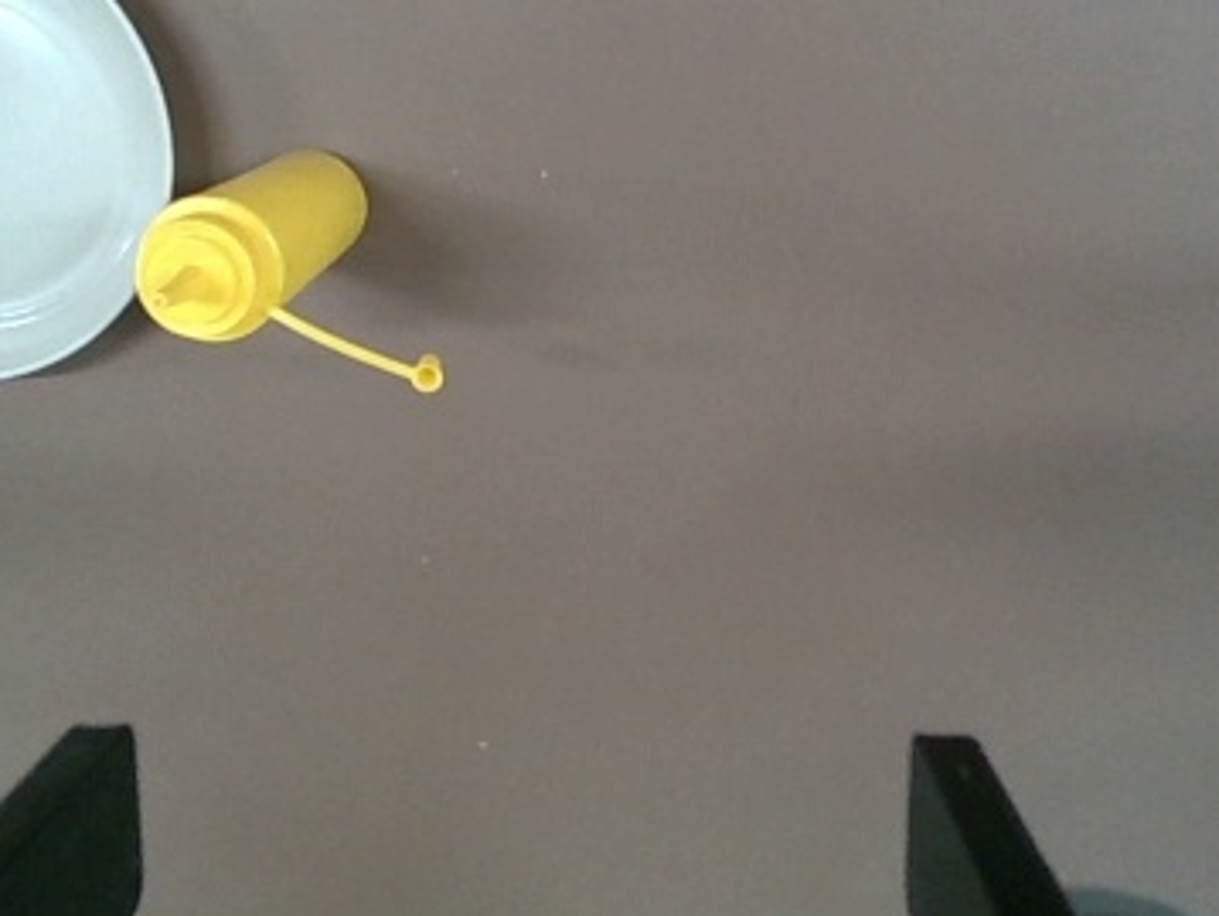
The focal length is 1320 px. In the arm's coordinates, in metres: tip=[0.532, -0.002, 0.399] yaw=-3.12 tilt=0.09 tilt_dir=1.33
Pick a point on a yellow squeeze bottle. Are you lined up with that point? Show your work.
Yellow squeeze bottle: at (229, 253)
Where the gripper would land: (607, 236)
Error right in the picture ≈ -0.112 m
Error up in the picture ≈ 0.022 m
Picture right, in the arm's axes = (cos(yaw), sin(yaw)) = (cos(-3.12), sin(-3.12)) = (-1.000, -0.022)
Picture up, in the arm's axes = (-sin(yaw), cos(yaw)) = (0.022, -1.000)
Move = error right · picture right + error up · picture up = -0.112 · (-1.000, -0.022) + 0.022 · (0.022, -1.000) = (0.112, -0.020) m
Target = tip + move = (0.532, -0.002) + (0.112, -0.020) = (0.644, -0.022) m
Distance to move = √(0.112² + (-0.020)²) = 0.114 m
Lined up (within 0.02 m)? 0.114 ≥ 0.02, so no
